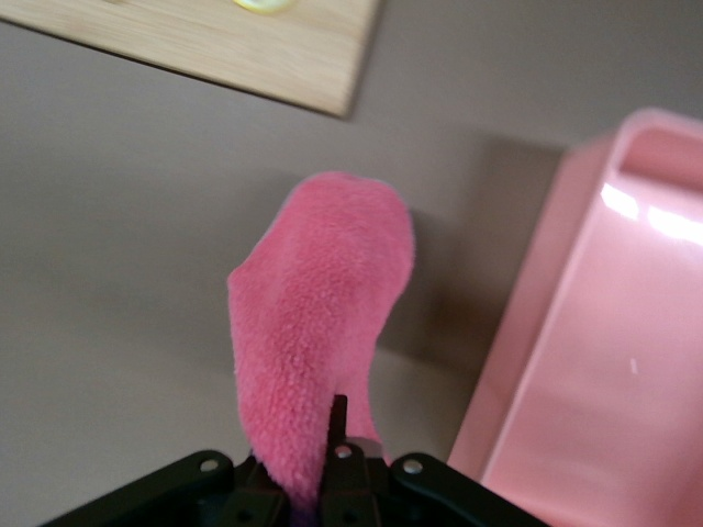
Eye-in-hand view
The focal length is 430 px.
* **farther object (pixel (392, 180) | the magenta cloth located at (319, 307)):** pixel (392, 180)
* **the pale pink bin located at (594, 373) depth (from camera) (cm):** 35
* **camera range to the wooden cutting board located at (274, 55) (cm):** 32
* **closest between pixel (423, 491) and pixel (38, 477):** pixel (423, 491)
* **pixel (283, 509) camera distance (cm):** 9
